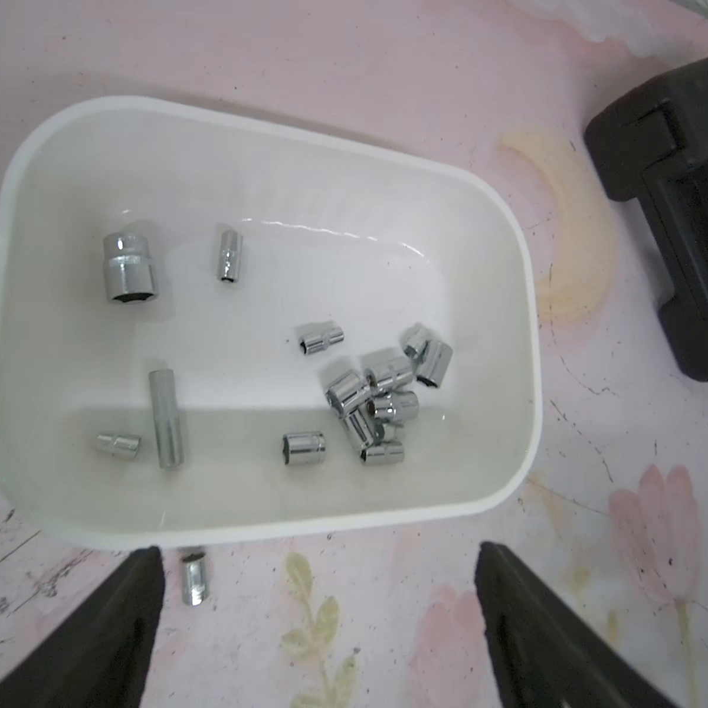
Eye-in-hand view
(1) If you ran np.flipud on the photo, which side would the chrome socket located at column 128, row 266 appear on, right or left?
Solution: left
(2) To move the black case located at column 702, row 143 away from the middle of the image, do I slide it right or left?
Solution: right
